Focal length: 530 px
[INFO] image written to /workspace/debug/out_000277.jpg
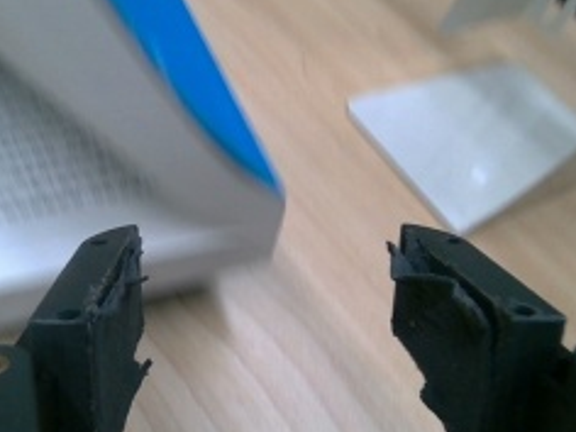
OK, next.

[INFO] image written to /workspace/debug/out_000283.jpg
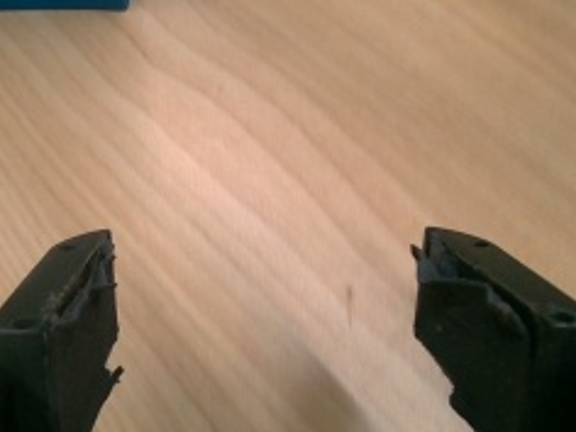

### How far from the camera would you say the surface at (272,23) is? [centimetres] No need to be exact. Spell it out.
Twenty-one centimetres.

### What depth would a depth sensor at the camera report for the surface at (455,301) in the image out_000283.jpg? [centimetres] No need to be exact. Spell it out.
Nine centimetres.

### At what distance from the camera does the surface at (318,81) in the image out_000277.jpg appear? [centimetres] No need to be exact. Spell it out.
Twenty-six centimetres.

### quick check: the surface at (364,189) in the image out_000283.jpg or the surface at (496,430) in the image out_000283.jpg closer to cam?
The surface at (496,430) in the image out_000283.jpg.

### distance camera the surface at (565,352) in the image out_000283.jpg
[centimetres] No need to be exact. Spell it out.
Seven centimetres.

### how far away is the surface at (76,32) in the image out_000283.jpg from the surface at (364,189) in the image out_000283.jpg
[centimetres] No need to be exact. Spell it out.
Twelve centimetres.

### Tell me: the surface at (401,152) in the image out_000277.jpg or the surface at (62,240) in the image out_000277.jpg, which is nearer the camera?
The surface at (62,240) in the image out_000277.jpg.

